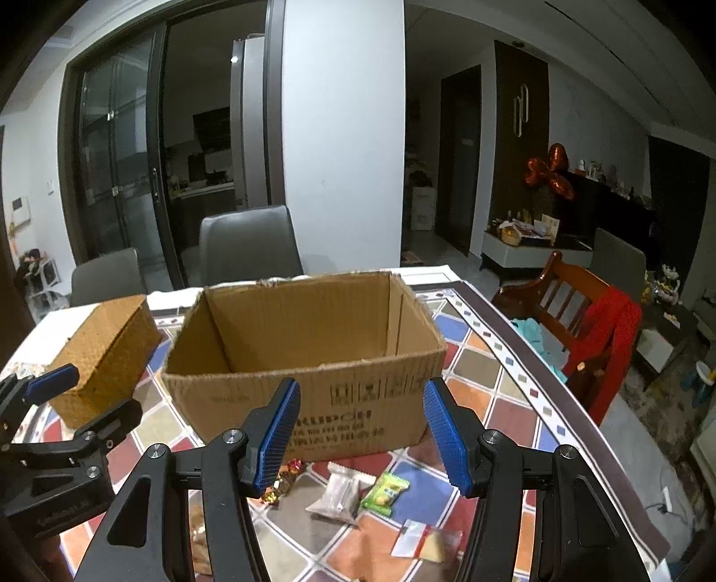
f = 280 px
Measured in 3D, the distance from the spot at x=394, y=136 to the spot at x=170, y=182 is 3362 mm.
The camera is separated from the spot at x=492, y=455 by 68 mm.
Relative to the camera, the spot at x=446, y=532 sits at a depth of 187 mm.
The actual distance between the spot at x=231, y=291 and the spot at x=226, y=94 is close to 3539 mm.
